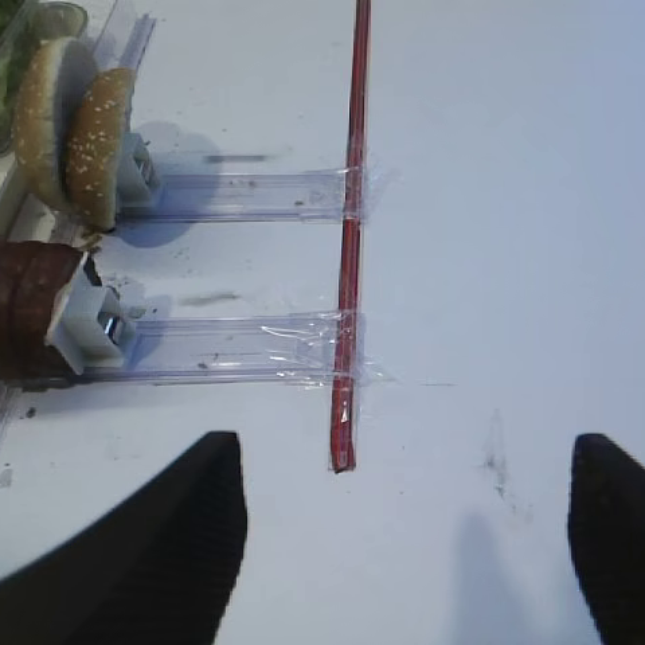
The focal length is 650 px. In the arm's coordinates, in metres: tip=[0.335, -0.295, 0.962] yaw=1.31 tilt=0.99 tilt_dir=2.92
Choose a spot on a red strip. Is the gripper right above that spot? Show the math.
Red strip: at (343, 410)
Where the gripper would land: (425, 635)
Offset right in the picture: about -0.038 m
Offset up in the picture: about 0.097 m
Picture right, in the arm's axes = (cos(yaw), sin(yaw)) = (cos(1.31), sin(1.31)) = (0.258, 0.966)
Picture up, in the arm's axes = (-sin(yaw), cos(yaw)) = (-0.966, 0.258)
Move = offset right * picture right + offset up * picture up = -0.038 * (0.258, 0.966) + 0.097 * (-0.966, 0.258) = (-0.104, -0.012) m
Target = tip + move = (0.335, -0.295) + (-0.104, -0.012) = (0.231, -0.307) m
Length of the move = sqrt((-0.104)^2 + (-0.012)^2) = 0.105 m
Lined up (within 0.02 m)? 0.105 >= 0.02, so no
